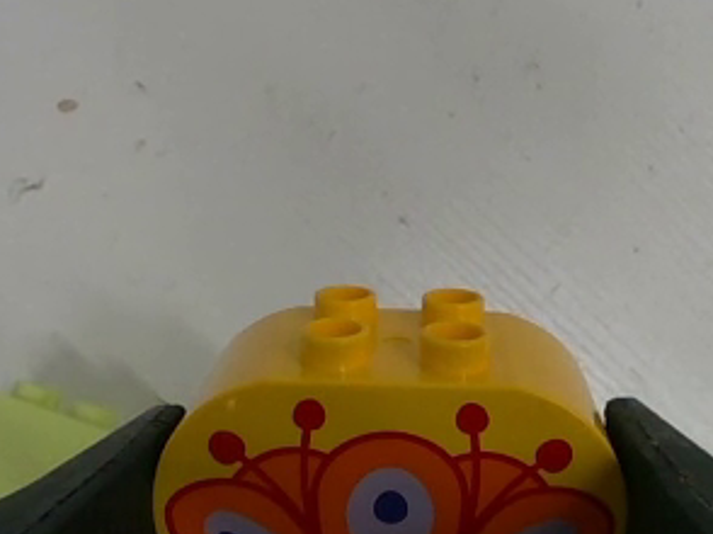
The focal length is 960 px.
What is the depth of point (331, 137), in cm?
29.9
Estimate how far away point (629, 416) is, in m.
0.13
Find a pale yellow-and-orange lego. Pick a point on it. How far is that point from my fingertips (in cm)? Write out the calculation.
Where the fingertips would meet: at (397, 424), depth ≈ 14.9 cm
Pale yellow-and-orange lego: at (381, 474), depth ≈ 12.3 cm
Forward = object depth - fingertip depth = 12.3 - 14.9 = -2.6 cm
Right of the fingertips ≈ -0.1 cm
Down from the fingertips ≈ 0.3 cm
Total distance = sqrt(forward^2 + right^2 + down^2) = sqrt((-2.6)^2 + (-0.1)^2 + 0.3^2) = 2.6 cm
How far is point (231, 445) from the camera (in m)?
0.12
